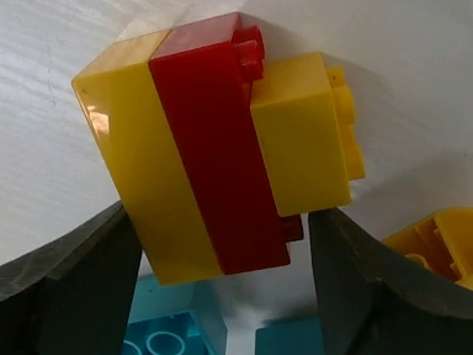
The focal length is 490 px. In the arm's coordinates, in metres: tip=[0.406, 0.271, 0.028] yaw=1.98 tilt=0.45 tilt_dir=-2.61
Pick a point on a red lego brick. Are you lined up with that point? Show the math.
Red lego brick: at (206, 63)
Spot straight below the gripper: (224, 207)
Gap right in the picture: about -0.001 m
Gap up in the picture: about 0.051 m
Picture right, in the arm's axes = (cos(yaw), sin(yaw)) = (cos(1.98), sin(1.98)) = (-0.398, 0.917)
Picture up, in the arm's axes = (-sin(yaw), cos(yaw)) = (-0.917, -0.398)
Move = gap right * picture right + gap up * picture up = -0.001 * (-0.398, 0.917) + 0.051 * (-0.917, -0.398) = (-0.046, -0.021) m
Target = tip + move = (0.406, 0.271) + (-0.046, -0.021) = (0.360, 0.250) m
Distance to move = sqrt((-0.046)^2 + (-0.021)^2) = 0.051 m
Lined up (within 0.02 m)? 0.051 >= 0.02, so no
